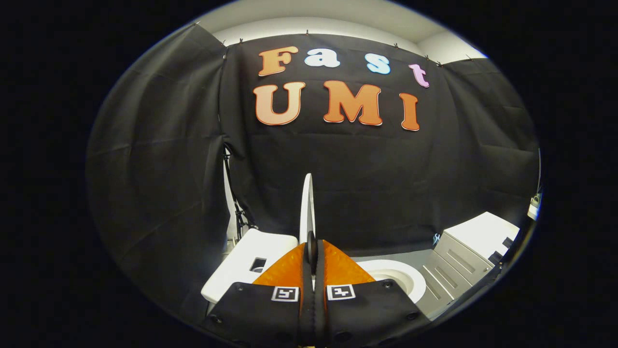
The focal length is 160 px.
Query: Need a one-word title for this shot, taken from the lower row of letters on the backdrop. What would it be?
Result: UMI
Query: Work out how far pixel column 432, row 222 is from the camera's viewpoint. (Unit: m) Format: JSON
Result: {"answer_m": 1.142}
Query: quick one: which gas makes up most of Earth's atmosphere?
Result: Nitrogen
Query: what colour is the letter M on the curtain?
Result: Orange-brown
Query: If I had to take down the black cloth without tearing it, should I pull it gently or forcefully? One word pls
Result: Gently
Query: How much distance separates the camera from pixel column 307, row 155, in m? Format: JSON
Result: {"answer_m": 1.034}
Query: Ranking pixel column 416, row 121 and the point near column 251, row 261 by distance from the camera, which comes out farther? Format: JSON
Result: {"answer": "pixel column 416, row 121"}
Query: Which is nearest the camera out of pixel column 255, row 222 and pixel column 323, row 166? Format: JSON
Result: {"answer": "pixel column 323, row 166"}
